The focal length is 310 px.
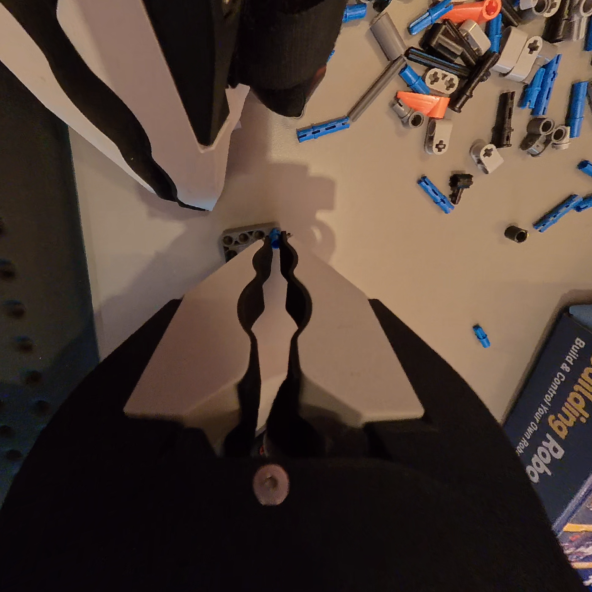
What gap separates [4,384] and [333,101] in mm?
225

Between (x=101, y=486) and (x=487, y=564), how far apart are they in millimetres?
58

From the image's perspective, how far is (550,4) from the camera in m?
0.126

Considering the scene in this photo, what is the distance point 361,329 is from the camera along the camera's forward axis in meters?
0.087

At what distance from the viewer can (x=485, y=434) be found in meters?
0.066

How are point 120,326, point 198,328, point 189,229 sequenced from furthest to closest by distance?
point 120,326 → point 189,229 → point 198,328

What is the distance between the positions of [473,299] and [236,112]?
17.5 cm

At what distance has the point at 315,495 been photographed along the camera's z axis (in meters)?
0.052

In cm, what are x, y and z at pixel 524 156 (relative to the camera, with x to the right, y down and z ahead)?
(11.4, -7.2, 16.0)

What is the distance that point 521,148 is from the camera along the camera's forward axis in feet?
0.510

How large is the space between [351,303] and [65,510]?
7.6 centimetres

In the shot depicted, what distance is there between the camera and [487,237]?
180 mm

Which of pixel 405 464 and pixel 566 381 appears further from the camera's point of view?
pixel 566 381

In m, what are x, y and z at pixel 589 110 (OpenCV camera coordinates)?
(0.140, -0.091, 0.153)

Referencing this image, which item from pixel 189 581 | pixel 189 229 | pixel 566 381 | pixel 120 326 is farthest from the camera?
pixel 566 381

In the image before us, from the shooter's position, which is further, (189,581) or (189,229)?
(189,229)

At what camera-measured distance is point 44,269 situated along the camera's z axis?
0.457 ft

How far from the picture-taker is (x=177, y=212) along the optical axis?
0.493 ft

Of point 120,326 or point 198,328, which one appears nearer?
point 198,328

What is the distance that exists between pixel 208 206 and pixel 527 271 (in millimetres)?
188

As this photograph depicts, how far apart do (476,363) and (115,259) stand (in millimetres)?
239

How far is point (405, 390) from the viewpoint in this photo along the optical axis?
0.238ft

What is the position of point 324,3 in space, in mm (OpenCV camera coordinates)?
(5, -57, 56)
